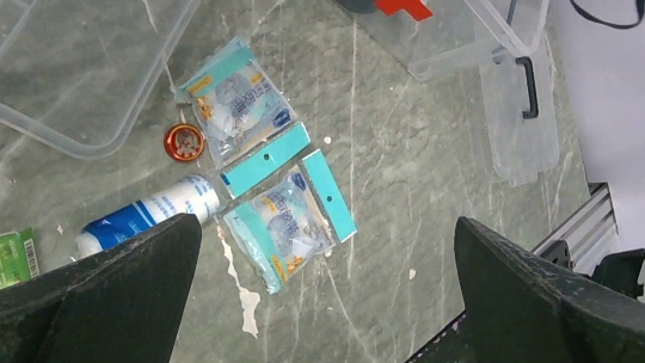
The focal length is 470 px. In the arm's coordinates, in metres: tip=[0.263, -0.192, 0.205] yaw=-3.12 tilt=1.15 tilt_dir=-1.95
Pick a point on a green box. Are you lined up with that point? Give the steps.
Green box: at (1, 262)
Spot straight below the gripper: (148, 230)
Gap right in the picture ≈ -0.077 m
Gap up in the picture ≈ -0.016 m
Picture right, in the arm's axes = (cos(yaw), sin(yaw)) = (cos(-3.12), sin(-3.12)) = (-1.000, -0.022)
Picture up, in the arm's axes = (-sin(yaw), cos(yaw)) = (0.022, -1.000)
Move = gap right × picture right + gap up × picture up = -0.077 × (-1.000, -0.022) + (-0.016) × (0.022, -1.000) = (0.077, 0.018) m
Goal = tip + move = (0.263, -0.192) + (0.077, 0.018) = (0.340, -0.174) m
Length of the move = √(0.077² + 0.018²) = 0.079 m
Lined up (within 0.02 m)? 0.079 ≥ 0.02, so no
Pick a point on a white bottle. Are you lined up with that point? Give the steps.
White bottle: at (192, 196)
Spot straight below the gripper: (148, 230)
Gap right in the picture ≈ 0.016 m
Gap up in the picture ≈ 0.021 m
Picture right, in the arm's axes = (cos(yaw), sin(yaw)) = (cos(-3.12), sin(-3.12)) = (-1.000, -0.022)
Picture up, in the arm's axes = (-sin(yaw), cos(yaw)) = (0.022, -1.000)
Move = gap right × picture right + gap up × picture up = 0.016 × (-1.000, -0.022) + 0.021 × (0.022, -1.000) = (-0.016, -0.021) m
Goal = tip + move = (0.263, -0.192) + (-0.016, -0.021) = (0.247, -0.213) m
Length of the move = √((-0.016)² + (-0.021)²) = 0.026 m
Lined up (within 0.02 m)? 0.026 ≥ 0.02, so no
